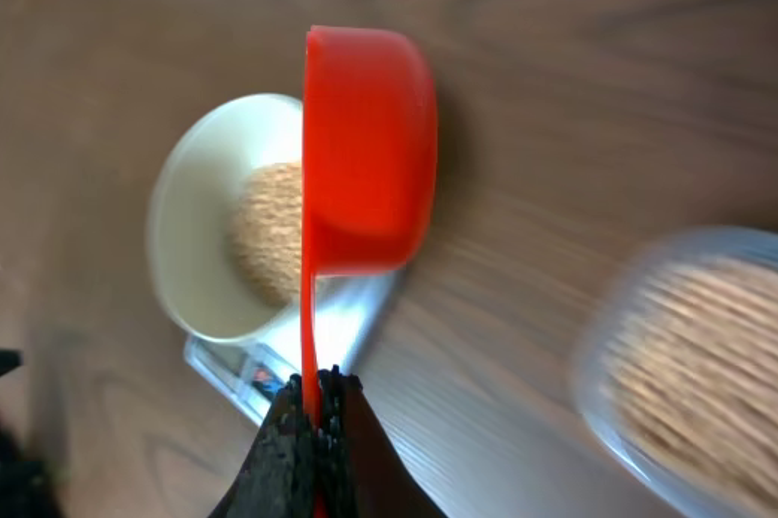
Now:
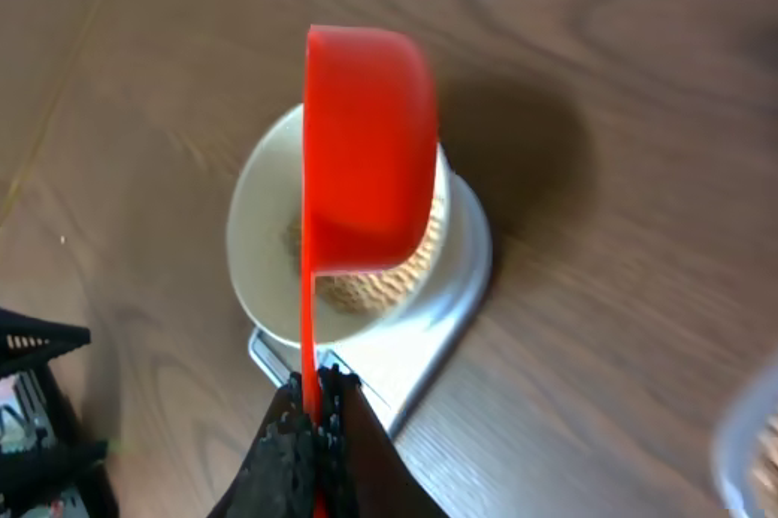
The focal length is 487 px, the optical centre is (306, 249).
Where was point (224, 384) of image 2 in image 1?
[168, 394]
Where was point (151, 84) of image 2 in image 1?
[72, 105]
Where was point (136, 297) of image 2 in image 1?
[74, 320]
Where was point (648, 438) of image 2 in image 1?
[547, 388]
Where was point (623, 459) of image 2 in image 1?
[528, 410]
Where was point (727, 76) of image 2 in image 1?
[580, 63]
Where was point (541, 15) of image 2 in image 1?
[426, 17]
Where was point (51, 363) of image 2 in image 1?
out of view
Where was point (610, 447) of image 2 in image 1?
[516, 401]
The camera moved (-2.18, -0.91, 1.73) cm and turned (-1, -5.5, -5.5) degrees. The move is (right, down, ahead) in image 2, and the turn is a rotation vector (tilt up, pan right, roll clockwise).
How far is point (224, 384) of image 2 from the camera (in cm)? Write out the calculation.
Same point in image 1: (168, 394)
Lens distortion: small
With the camera's turn undone = (168, 394) rotated by (1, 5.5, 5.5) degrees = (205, 370)
Shift in x = 205 - 224 = -19 px
Pixels from centre = 205 - 306 = -101 px
Depth = (focal length * move right - pixels from centre * move ahead) / shift = (487 * (-2.18) - (-101) * 1.73) / (-19) = (-1061.66 - (-174.73)) / (-19) = -886.93 / (-19) = 46.7 cm
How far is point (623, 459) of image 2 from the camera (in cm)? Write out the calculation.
Same point in image 1: (528, 410)
Lens distortion: small
With the camera's turn undone = (528, 410) rotated by (1, 5.5, 5.5) degrees = (568, 432)
Shift in x = 568 - 623 = -55 px
Pixels from centre = 568 - 306 = 262 px
Depth = (focal length * move right - pixels from centre * move ahead) / shift = (487 * (-2.18) - 262 * 1.73) / (-55) = (-1061.66 - 453.26) / (-55) = -1514.92 / (-55) = 27.5 cm
